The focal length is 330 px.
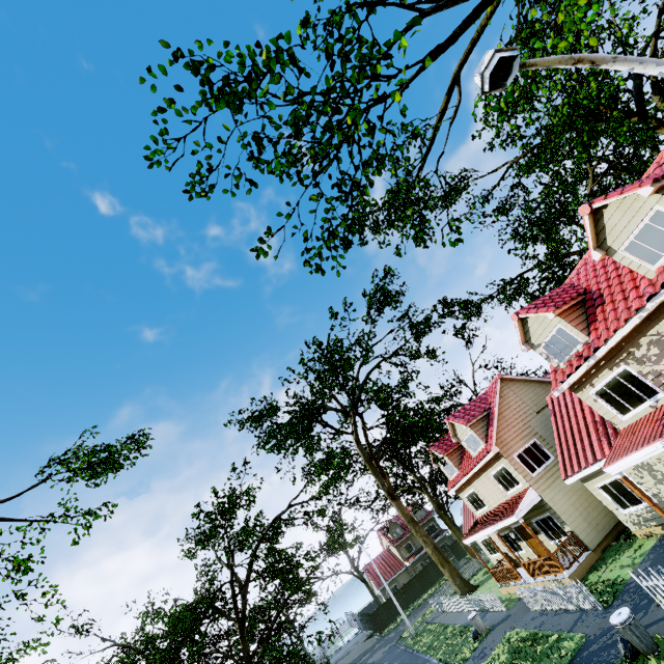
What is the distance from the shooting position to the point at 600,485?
606 inches

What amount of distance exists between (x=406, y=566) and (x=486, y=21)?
60559 mm

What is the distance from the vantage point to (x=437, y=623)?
88.8ft

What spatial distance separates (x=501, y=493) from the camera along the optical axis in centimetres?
2056

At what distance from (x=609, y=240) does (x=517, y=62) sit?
31.5ft

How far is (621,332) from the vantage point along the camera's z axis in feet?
35.6

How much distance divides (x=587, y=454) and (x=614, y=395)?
4286 mm

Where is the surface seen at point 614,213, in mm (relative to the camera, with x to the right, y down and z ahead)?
(8655, -3637, 10164)

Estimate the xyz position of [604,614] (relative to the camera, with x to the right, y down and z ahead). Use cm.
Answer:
(991, 1029, 1209)

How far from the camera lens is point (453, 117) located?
1193 centimetres

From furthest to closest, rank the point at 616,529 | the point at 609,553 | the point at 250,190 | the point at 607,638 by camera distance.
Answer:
the point at 616,529 → the point at 609,553 → the point at 607,638 → the point at 250,190

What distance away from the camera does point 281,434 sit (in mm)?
36938

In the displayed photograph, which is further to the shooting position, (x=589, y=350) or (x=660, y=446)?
(x=589, y=350)

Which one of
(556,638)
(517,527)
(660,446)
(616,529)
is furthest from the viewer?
(517,527)

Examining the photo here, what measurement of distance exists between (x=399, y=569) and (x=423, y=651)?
97.9 ft

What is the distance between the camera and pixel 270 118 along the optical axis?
23.1 ft

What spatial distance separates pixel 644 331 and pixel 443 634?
24.9 metres

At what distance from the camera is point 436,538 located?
166 ft

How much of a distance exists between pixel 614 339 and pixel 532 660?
12.5 m

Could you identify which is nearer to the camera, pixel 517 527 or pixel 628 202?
pixel 628 202

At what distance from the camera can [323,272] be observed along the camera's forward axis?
7832 mm

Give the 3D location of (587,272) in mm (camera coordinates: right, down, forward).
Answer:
(10917, -2547, 14172)

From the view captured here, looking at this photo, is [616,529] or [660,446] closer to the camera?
[660,446]
